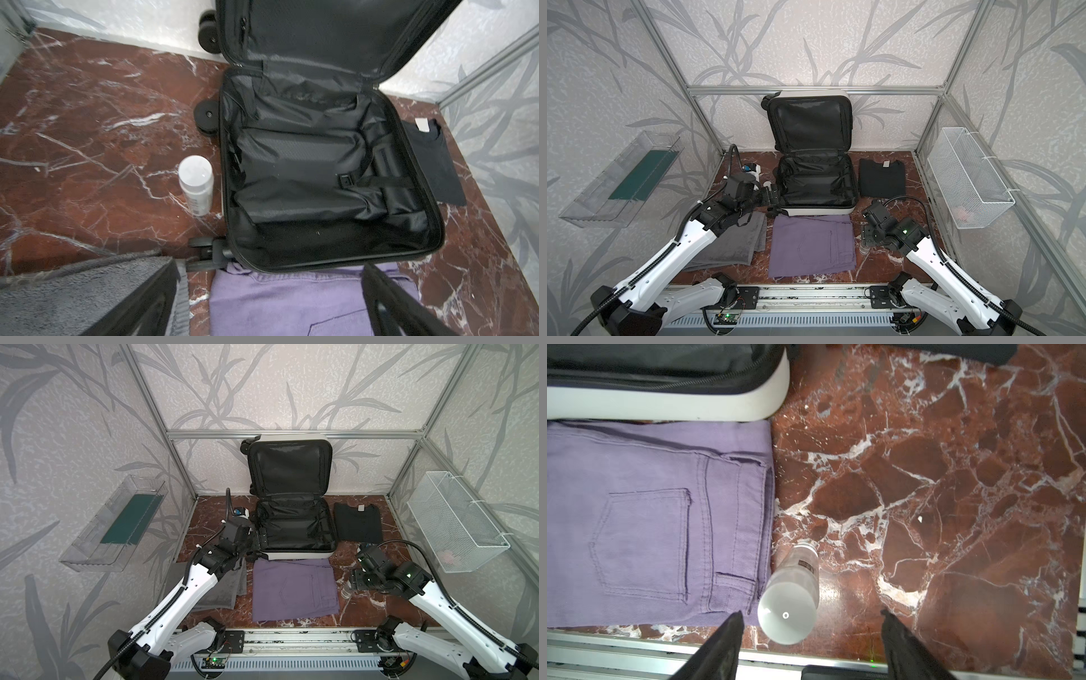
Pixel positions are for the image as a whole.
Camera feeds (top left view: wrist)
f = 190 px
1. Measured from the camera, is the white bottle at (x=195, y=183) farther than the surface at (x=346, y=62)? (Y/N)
N
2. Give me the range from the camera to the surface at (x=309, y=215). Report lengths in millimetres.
344 mm
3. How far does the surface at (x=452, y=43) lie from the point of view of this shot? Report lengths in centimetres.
52.7 cm
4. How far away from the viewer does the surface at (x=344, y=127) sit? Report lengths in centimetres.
46.2 cm
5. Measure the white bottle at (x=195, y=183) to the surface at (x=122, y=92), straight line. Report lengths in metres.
0.311 m
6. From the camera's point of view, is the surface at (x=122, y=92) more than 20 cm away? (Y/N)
Y
